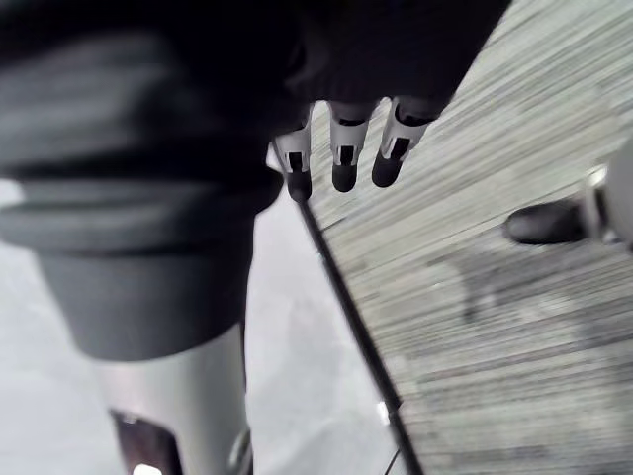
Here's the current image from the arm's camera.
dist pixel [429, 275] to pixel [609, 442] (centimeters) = 38
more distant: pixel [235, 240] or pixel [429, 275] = pixel [429, 275]
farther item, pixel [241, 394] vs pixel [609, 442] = pixel [609, 442]
